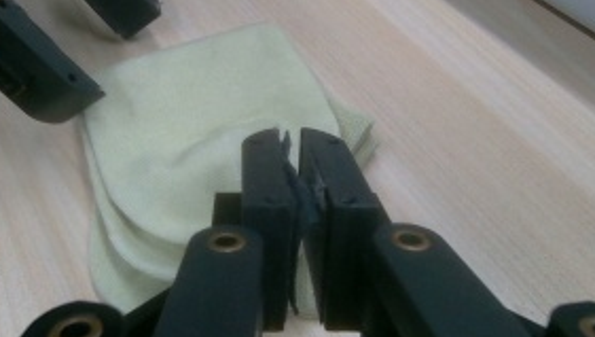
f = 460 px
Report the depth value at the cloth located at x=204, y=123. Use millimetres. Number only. 158
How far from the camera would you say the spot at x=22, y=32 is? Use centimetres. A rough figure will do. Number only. 12
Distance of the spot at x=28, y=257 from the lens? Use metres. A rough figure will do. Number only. 0.14
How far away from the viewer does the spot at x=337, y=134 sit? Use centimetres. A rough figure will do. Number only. 16
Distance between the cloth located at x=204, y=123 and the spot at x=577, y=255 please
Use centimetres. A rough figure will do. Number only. 13
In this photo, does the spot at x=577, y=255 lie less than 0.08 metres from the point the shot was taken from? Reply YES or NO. NO
